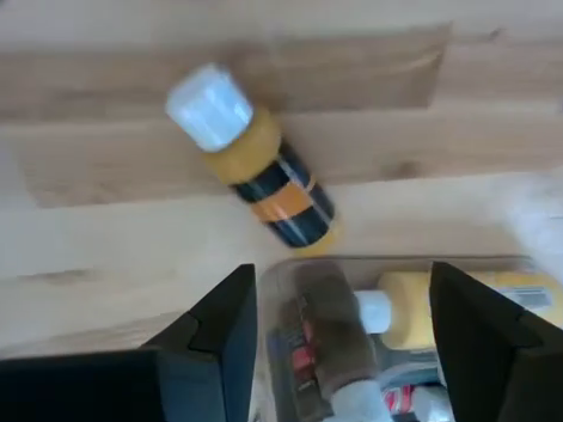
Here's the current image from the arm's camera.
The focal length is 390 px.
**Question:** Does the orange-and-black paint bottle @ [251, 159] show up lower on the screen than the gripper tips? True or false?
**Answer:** false

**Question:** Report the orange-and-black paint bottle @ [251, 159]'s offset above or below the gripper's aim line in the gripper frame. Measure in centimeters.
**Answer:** 2.2 cm up

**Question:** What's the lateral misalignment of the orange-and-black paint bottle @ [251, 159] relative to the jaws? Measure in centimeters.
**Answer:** 3.4 cm to the left

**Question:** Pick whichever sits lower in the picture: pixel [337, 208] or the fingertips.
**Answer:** the fingertips

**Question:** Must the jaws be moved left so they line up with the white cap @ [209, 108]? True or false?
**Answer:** true

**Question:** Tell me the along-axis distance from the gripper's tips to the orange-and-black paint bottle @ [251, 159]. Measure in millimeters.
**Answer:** 69 mm

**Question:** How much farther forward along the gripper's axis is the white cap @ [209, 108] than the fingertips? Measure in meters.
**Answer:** 0.062 m

